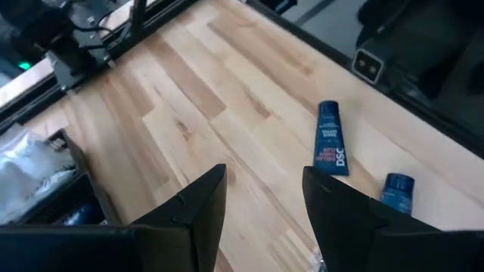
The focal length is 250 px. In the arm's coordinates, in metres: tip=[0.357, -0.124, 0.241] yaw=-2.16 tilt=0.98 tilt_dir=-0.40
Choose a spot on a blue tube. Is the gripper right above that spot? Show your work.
Blue tube: pixel (330, 162)
Spot straight below the gripper: (306, 257)
Gap right in the image ≈ 0.048 m
Gap up in the image ≈ 0.112 m
Image right, in the arm's axes = (cos(yaw), sin(yaw)) = (cos(-2.16), sin(-2.16)) = (-0.556, -0.831)
Image up, in the arm's axes = (-sin(yaw), cos(yaw)) = (0.831, -0.556)
Move = gap right * image right + gap up * image up = 0.048 * (-0.556, -0.831) + 0.112 * (0.831, -0.556) = (0.066, -0.102) m
Goal = tip + move = (0.357, -0.124) + (0.066, -0.102) = (0.423, -0.226) m
Length of the move = sqrt(0.066^2 + (-0.102)^2) = 0.121 m
Lined up (within 0.02 m)? 0.121 >= 0.02, so no
